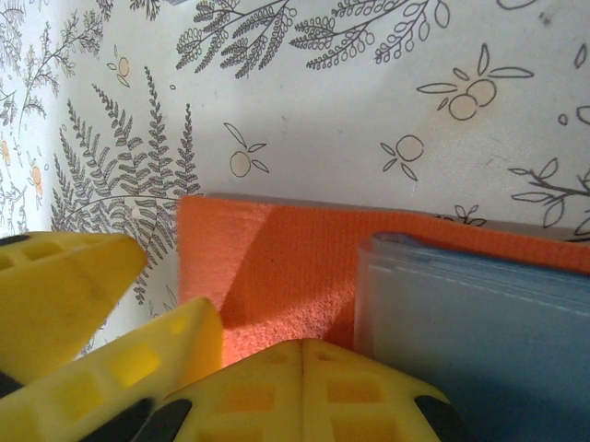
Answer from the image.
Operator: Next, the distance between the point at (312, 74) and the point at (451, 286).
a. 57 centimetres
b. 27 centimetres
c. 6 centimetres
d. 13 centimetres
Robot: c.
Operator: What is the distance between the camera and the point at (329, 67)?
a. 29 centimetres
b. 13 centimetres
c. 19 centimetres
d. 9 centimetres
Robot: d.
Operator: Quick one: depth of the point at (446, 241)?
a. 4 centimetres
b. 7 centimetres
Robot: b.
Operator: i need the depth for the point at (187, 192)
a. 22 centimetres
b. 13 centimetres
Robot: b.
Operator: Which object lies further away from the lens, the point at (299, 68) or the point at (451, 286)?
a. the point at (451, 286)
b. the point at (299, 68)
Robot: b.
